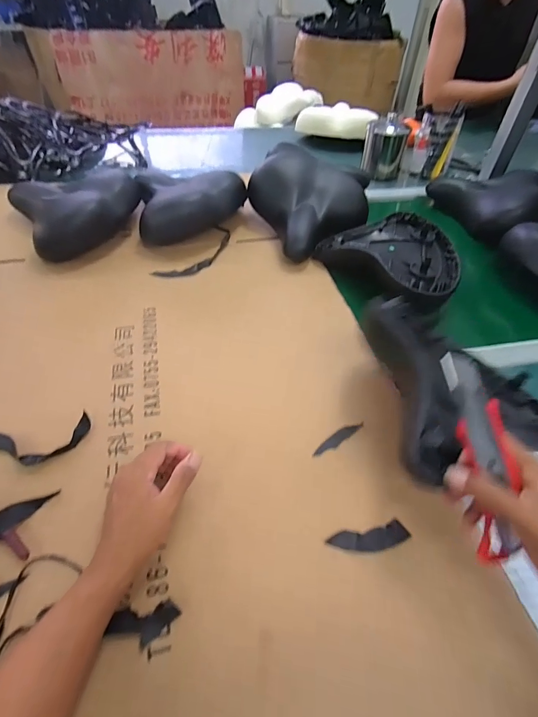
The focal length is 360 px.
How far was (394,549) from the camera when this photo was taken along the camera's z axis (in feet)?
1.198

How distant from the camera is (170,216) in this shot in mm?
669

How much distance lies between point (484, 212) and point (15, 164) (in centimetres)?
108.7

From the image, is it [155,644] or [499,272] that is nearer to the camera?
[155,644]

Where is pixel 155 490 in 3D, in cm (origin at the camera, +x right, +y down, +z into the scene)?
(-10.4, 12.1, 33.2)

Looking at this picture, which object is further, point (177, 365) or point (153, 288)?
point (153, 288)

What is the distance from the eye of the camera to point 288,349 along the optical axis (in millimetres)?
528

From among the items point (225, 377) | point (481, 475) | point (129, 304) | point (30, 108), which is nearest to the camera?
point (481, 475)

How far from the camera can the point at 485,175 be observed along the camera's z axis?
3.058 ft

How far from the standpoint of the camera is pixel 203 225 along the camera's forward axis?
0.739 m

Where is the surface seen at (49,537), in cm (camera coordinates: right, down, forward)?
(-21.3, 17.4, 35.1)

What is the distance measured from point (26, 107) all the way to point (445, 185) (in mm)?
1067

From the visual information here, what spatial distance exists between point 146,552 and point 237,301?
1.281ft

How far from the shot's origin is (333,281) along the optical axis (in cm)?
65.3

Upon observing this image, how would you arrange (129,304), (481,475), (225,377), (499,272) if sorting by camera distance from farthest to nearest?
(499,272) > (129,304) > (225,377) > (481,475)

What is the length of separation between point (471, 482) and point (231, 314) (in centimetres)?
39.8

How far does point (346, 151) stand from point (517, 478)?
1.158 meters

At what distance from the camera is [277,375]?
0.495m

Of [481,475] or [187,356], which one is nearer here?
[481,475]

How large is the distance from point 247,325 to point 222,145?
2.839 ft

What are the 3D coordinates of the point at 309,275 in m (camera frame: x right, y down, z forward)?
(0.073, -0.150, 0.655)

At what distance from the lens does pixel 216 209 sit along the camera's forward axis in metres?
0.712

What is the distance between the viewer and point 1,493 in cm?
37.3
